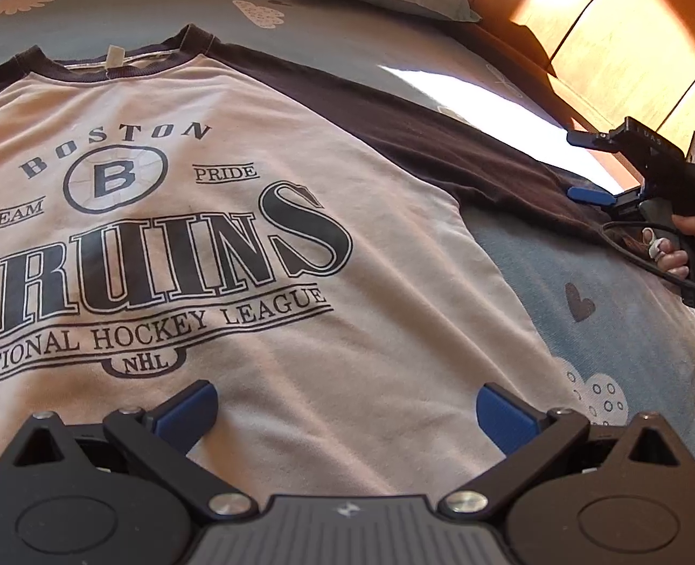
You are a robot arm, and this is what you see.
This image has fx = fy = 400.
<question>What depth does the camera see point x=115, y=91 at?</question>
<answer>Approx. 23.6 cm</answer>
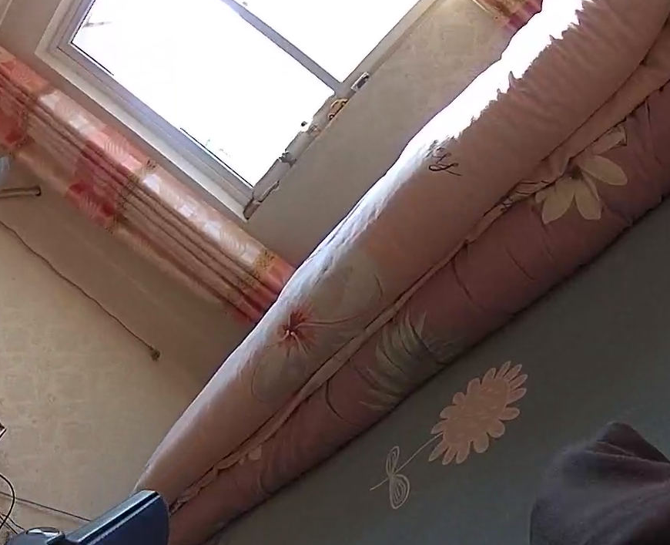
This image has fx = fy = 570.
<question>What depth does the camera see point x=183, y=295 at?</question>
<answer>Approx. 268.5 cm</answer>
